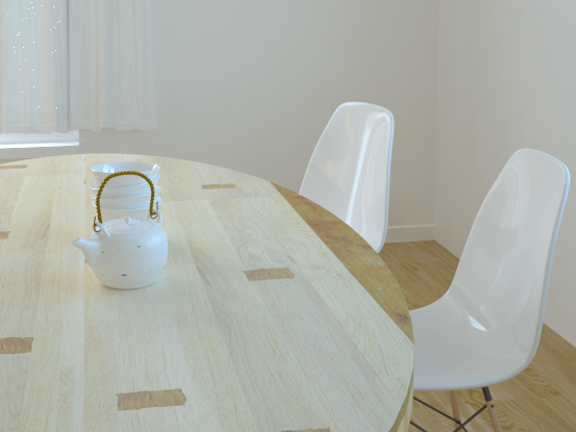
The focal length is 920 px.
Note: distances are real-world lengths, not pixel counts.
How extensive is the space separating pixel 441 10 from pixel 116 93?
157cm

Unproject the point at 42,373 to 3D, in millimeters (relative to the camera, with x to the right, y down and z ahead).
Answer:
(-355, 224, 1361)

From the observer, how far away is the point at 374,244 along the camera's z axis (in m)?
2.74

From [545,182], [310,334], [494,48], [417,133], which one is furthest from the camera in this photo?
[417,133]

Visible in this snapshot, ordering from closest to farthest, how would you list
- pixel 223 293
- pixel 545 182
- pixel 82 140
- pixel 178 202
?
pixel 223 293 → pixel 545 182 → pixel 178 202 → pixel 82 140

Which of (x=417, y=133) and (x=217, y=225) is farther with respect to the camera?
(x=417, y=133)

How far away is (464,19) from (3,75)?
2.04 metres

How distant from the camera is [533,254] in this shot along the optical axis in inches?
80.6

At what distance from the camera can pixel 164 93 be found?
4163 mm

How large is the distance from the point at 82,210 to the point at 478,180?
2.23 m

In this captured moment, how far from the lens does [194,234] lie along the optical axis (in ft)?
6.74

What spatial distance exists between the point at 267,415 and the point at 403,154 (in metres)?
3.34

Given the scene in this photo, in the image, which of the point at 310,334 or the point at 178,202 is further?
the point at 178,202

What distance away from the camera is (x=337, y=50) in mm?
4287

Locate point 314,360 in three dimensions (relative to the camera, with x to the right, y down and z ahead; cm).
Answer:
(4, 21, 141)

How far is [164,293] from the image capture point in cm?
169

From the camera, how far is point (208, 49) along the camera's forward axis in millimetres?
4154

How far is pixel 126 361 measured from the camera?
4.60ft

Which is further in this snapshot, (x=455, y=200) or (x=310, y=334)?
(x=455, y=200)

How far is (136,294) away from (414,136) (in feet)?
9.75

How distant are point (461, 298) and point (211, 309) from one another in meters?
0.88

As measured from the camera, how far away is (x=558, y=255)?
3407 mm

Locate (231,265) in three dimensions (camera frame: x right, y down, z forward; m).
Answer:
(-0.11, 0.10, 1.84)
